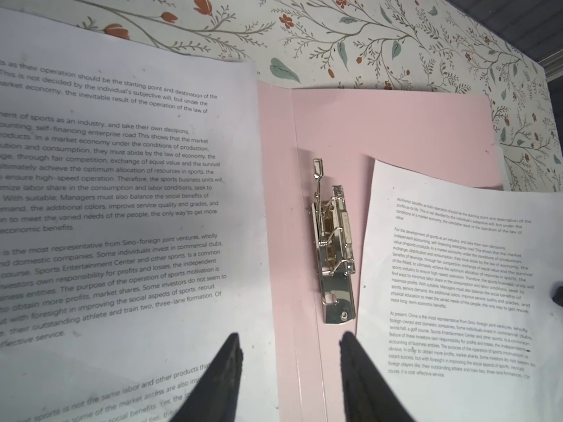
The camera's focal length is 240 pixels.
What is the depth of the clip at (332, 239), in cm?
20.1
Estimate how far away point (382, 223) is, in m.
0.230
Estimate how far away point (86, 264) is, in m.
0.139
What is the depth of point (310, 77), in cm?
23.8
